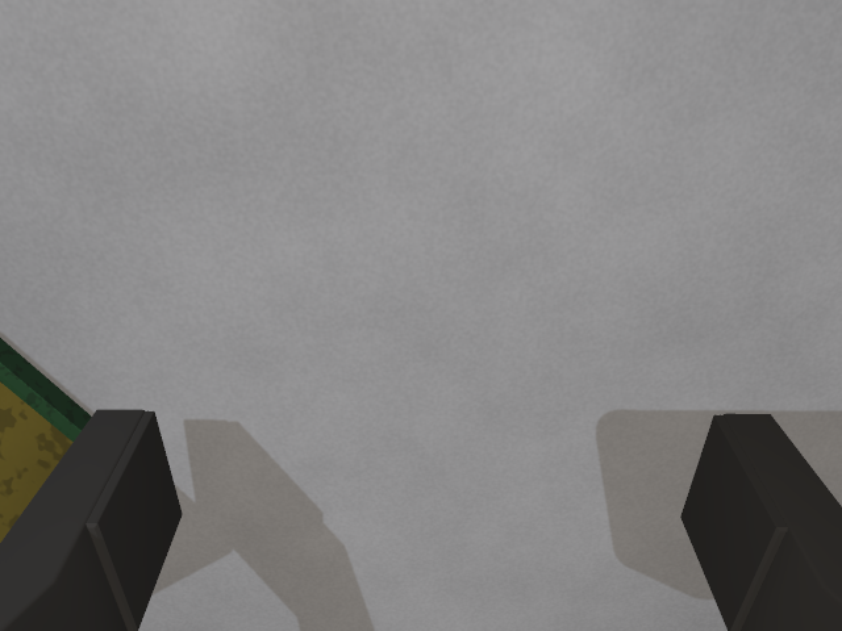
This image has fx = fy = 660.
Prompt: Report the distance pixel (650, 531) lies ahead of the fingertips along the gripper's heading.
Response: 13 millimetres.

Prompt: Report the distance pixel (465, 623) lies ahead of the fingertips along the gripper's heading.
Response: 10 millimetres.

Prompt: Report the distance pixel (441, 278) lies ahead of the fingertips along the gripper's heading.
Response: 15 millimetres.

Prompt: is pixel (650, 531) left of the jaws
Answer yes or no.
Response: No.

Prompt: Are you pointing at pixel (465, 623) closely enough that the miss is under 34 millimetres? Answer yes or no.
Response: No.

